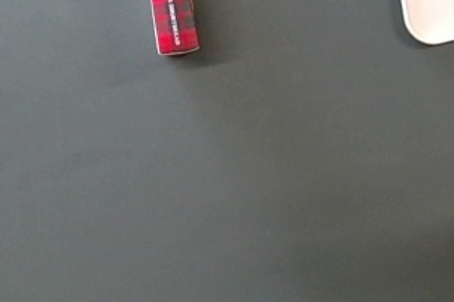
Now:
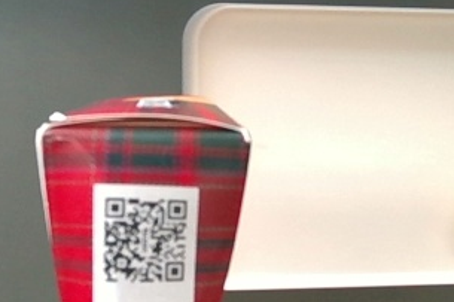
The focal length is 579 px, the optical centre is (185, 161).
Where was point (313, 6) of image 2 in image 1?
out of view
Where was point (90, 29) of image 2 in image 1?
out of view
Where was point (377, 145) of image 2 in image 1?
out of view
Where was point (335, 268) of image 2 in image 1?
out of view
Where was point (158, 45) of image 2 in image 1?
out of view
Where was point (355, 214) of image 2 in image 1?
out of view
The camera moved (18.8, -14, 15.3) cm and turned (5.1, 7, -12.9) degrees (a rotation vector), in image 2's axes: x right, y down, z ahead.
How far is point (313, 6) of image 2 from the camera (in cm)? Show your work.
Match in image 1: out of view, so can't triangulate
Estimated depth: about 53.5 cm
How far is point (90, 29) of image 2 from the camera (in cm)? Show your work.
Match in image 1: out of view, so can't triangulate
Estimated depth: about 52.3 cm
